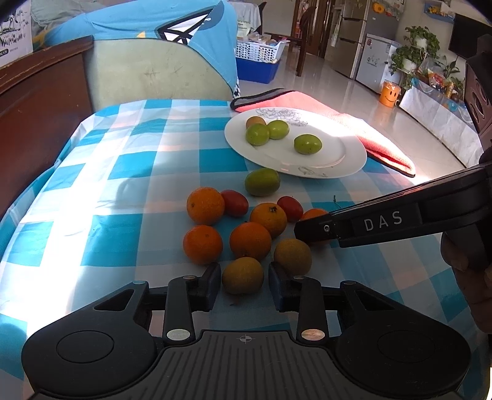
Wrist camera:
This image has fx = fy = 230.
Is it correct to say that the brown-yellow fruit near <243, 275> sits nearer to the camera than the loose green fruit near <262, 182>?
(A) no (B) yes
-> B
Would you be wrong to say the pink towel near <354, 123> is in neither the centre nor the left of the picture?
(A) no (B) yes
-> A
